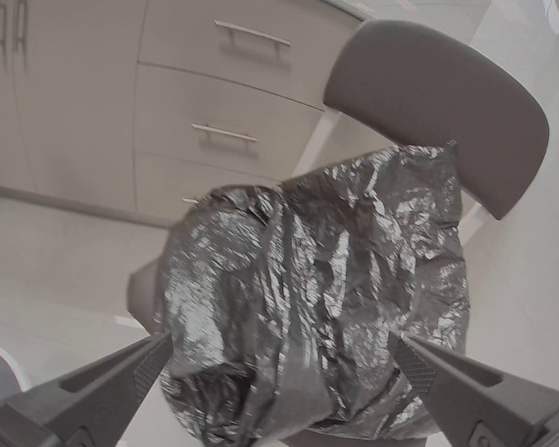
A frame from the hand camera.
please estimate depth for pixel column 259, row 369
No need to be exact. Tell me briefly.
Relative to the camera, pixel column 259, row 369 sits at a depth of 12cm.
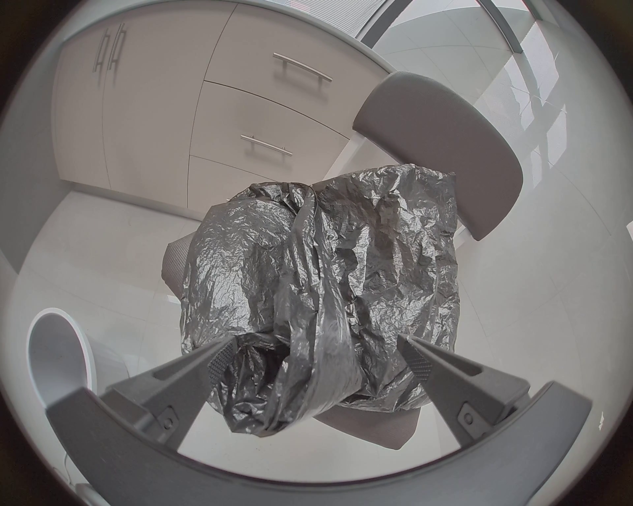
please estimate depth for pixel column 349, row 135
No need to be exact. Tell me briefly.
Relative to the camera, pixel column 349, row 135 sits at a depth of 43cm.
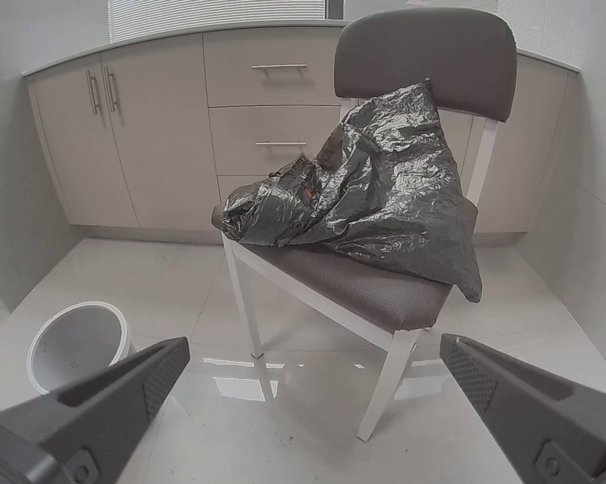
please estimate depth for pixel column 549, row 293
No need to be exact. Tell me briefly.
Relative to the camera, pixel column 549, row 293 sits at a depth of 79cm.
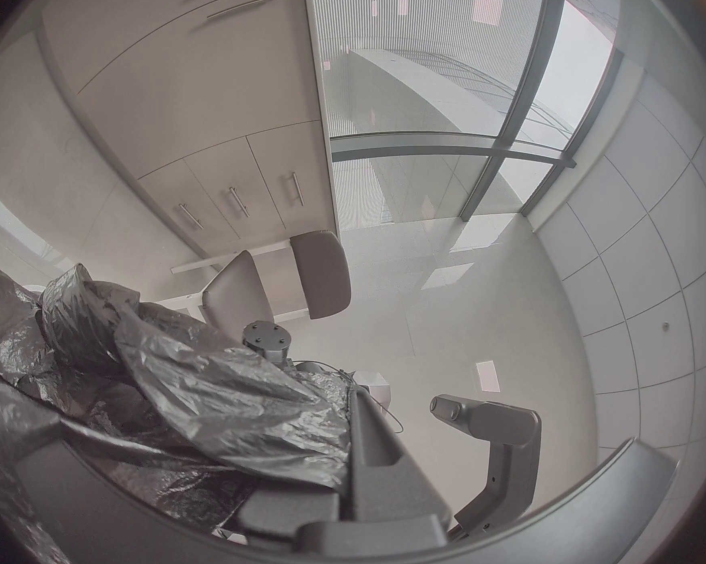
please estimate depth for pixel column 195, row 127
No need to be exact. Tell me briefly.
Relative to the camera, pixel column 195, row 127 sits at a depth of 40cm.
